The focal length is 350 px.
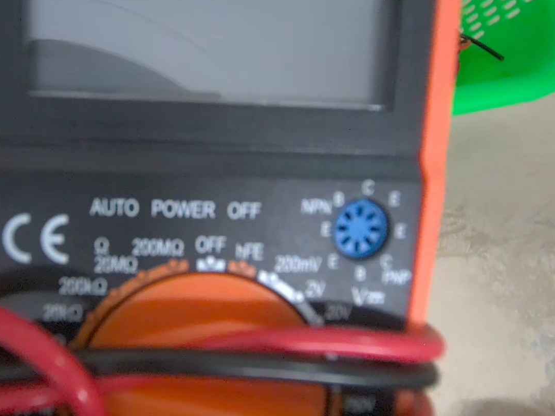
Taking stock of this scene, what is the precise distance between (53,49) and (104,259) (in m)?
0.034

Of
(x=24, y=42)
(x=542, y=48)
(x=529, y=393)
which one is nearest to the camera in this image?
(x=24, y=42)

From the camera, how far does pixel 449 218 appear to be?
33.1cm

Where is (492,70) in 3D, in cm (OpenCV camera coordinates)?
(15.0, -9.5, 28.8)

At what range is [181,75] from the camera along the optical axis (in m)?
0.057

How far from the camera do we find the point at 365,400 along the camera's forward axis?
64 millimetres

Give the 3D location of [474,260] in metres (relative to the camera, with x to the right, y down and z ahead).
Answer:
(0.155, 0.039, 0.332)

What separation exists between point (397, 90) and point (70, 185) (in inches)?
2.27

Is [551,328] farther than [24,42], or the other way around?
[551,328]

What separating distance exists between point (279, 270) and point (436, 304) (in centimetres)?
28.9

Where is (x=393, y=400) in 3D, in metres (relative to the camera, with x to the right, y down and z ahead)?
(0.019, 0.031, 0.068)

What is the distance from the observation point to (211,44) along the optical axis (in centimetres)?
5.8

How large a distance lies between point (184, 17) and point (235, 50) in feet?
0.033

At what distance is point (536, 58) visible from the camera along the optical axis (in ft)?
0.868

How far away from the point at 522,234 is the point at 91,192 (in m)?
0.377

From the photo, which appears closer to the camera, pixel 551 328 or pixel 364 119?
pixel 364 119

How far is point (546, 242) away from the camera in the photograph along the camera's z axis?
0.356 meters

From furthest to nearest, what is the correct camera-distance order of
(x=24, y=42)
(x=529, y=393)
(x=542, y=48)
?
(x=529, y=393) → (x=542, y=48) → (x=24, y=42)

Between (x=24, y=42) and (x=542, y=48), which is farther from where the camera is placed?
(x=542, y=48)

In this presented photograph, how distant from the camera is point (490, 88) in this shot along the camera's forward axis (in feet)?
0.767

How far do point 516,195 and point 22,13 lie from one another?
39.0 centimetres

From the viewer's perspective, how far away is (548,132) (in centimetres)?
37.5

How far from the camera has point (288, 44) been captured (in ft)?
0.200
